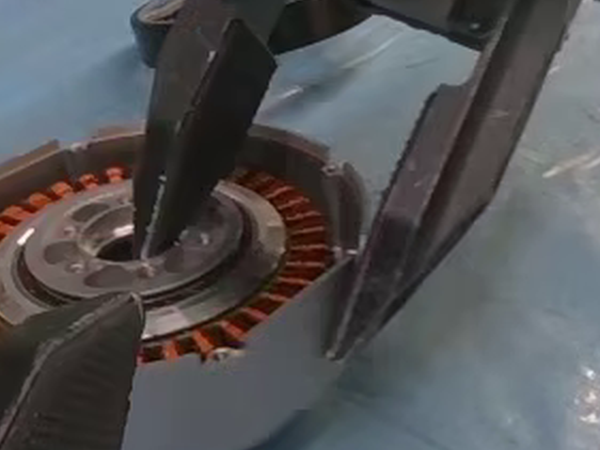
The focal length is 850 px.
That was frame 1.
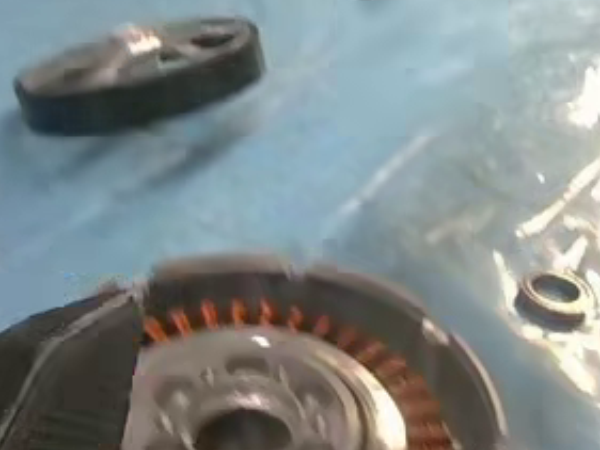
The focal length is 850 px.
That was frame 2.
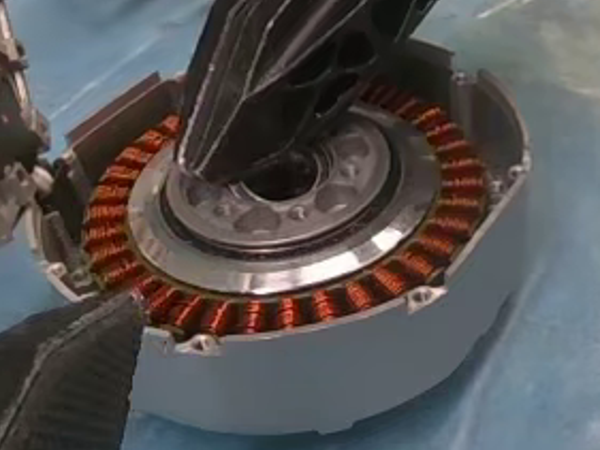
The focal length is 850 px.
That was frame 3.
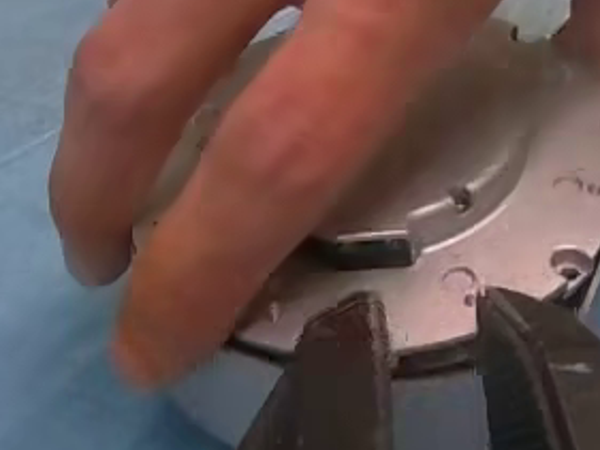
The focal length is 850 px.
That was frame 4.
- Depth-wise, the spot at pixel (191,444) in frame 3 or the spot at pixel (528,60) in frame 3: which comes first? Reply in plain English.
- the spot at pixel (191,444) in frame 3
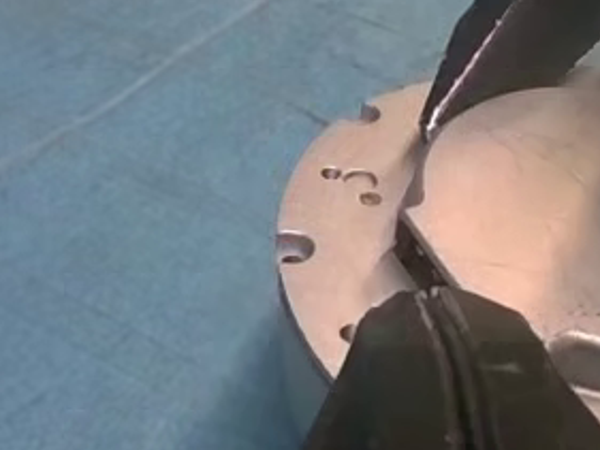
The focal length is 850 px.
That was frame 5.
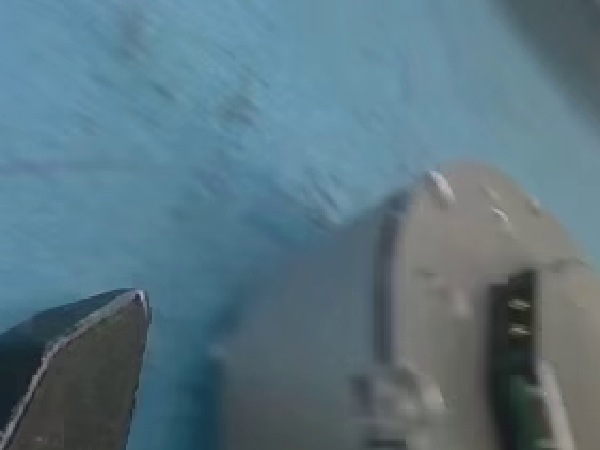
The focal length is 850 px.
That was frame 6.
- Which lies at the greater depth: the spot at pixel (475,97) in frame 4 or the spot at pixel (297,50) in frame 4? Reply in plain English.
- The spot at pixel (475,97) in frame 4, by depth.
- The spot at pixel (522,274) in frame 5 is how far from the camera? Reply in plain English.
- The camera is 0.107 meters from the spot at pixel (522,274) in frame 5.
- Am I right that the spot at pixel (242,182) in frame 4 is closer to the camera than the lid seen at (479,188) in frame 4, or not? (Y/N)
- Y
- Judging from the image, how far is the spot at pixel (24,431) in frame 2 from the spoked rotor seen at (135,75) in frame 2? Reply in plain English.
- About 0.199 meters.
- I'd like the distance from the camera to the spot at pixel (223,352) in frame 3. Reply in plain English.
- I'd say 0.118 meters.
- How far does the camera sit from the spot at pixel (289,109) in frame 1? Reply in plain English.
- I'd estimate 0.262 meters.
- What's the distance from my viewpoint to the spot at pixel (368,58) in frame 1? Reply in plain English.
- Maybe 0.287 meters.
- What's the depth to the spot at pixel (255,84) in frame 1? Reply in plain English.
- Looks like 0.168 meters.
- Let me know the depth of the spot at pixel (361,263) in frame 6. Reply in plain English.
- It's roughly 0.108 meters from the lens.
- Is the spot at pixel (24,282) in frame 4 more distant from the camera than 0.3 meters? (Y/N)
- N
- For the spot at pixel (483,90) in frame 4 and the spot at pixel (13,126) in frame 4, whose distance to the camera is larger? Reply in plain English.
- My answer is the spot at pixel (13,126) in frame 4.
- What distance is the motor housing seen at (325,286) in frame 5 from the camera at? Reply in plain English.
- Maybe 0.113 meters.
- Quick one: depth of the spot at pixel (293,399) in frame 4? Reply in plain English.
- Estimated at 0.076 meters.
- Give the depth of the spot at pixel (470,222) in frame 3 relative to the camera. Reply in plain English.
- About 0.130 meters.
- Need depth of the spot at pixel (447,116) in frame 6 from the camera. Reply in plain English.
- The spot at pixel (447,116) in frame 6 sits about 0.251 meters away.
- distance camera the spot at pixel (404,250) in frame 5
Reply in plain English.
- 0.116 meters from the camera.
